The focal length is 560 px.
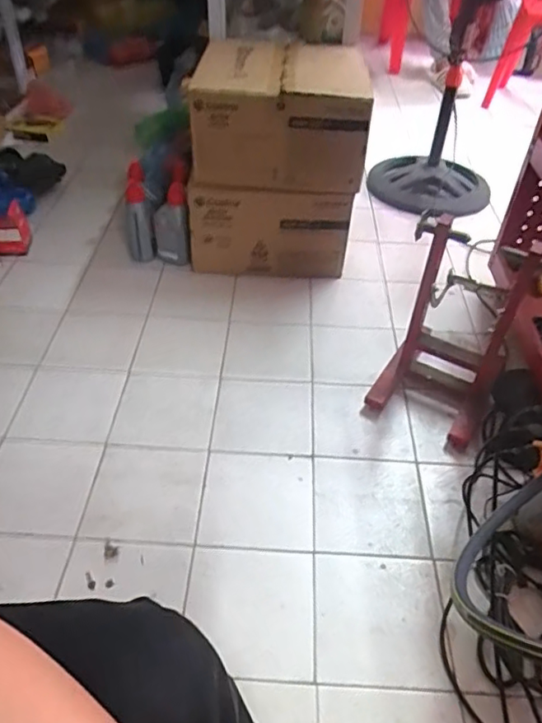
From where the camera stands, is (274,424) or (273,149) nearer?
(274,424)

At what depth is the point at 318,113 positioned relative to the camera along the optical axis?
126.1 cm

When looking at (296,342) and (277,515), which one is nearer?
(277,515)

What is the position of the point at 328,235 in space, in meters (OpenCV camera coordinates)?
(0.152, -0.335, 1.495)

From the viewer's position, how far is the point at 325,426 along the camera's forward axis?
116.5 centimetres

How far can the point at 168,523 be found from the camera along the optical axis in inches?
38.26

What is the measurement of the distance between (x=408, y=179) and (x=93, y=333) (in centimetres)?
125.6

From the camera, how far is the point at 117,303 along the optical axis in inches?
57.97

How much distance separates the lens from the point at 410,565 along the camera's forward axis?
94.5 cm

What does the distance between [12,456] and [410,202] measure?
1516 millimetres

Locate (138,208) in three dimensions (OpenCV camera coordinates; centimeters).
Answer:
(-33.2, -38.4, 141.6)

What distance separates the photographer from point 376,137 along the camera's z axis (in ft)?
8.990

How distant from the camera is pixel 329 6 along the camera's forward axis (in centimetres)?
149.3

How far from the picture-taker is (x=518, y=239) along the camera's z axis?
58.52 inches

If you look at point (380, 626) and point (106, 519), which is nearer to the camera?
point (380, 626)

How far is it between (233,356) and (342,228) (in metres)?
0.467

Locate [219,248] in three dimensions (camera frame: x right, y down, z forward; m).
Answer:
(-0.136, -0.300, 1.495)

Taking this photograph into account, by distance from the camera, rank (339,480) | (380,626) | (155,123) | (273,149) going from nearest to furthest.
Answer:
(380,626)
(339,480)
(273,149)
(155,123)

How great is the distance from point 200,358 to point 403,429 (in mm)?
476

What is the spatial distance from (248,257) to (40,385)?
2.081ft

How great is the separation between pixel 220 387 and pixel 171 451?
0.196m

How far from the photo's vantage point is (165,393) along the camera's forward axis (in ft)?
4.000

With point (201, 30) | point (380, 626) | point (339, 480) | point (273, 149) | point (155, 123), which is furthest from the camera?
point (201, 30)
